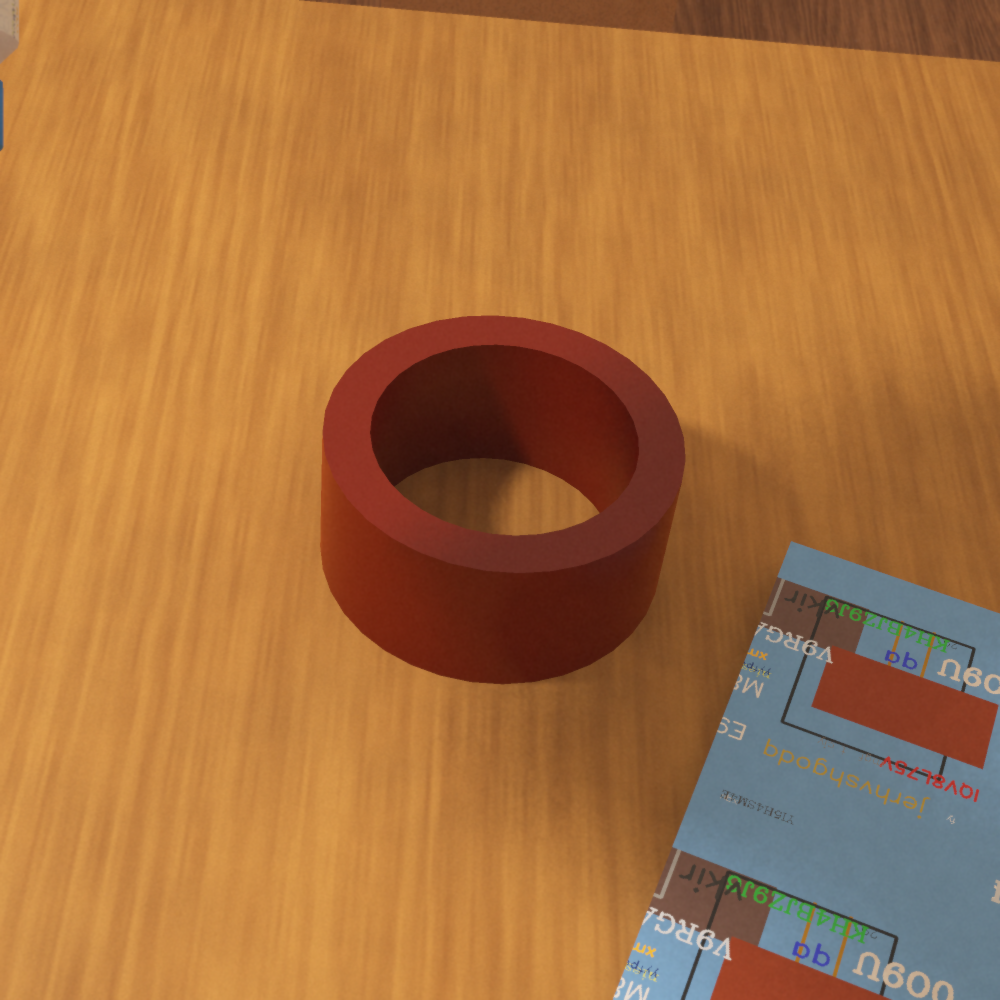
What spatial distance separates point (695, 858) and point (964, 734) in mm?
89

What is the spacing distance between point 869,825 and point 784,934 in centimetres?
4.2

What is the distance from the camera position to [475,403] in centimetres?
52.8

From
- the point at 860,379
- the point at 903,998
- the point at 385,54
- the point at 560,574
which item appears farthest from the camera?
the point at 385,54

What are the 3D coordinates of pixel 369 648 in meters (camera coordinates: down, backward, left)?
(0.042, -0.491, 0.037)

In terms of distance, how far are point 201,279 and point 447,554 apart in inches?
7.44

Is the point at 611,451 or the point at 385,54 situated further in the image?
the point at 385,54

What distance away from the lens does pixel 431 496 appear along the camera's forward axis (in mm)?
533

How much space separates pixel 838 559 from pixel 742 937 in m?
0.133

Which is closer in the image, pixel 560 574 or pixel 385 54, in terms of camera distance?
pixel 560 574

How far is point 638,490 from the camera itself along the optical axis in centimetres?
47.6

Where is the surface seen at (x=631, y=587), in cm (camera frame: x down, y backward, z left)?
(2.4, -48.0, -3.7)

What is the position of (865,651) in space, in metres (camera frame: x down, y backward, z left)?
(0.043, -0.489, -0.104)

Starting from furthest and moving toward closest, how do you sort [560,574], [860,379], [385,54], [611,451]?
[385,54] > [860,379] > [611,451] > [560,574]

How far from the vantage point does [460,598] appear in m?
0.461

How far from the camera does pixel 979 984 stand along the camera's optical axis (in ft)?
1.379

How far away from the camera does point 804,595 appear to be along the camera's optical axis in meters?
0.502

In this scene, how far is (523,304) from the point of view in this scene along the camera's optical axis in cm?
60.0

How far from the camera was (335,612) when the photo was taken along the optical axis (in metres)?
0.498

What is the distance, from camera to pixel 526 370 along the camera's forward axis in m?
0.518

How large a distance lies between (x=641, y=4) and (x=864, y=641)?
4.813ft

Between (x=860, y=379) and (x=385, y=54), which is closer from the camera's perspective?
(x=860, y=379)

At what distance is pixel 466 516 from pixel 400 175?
6.82 inches
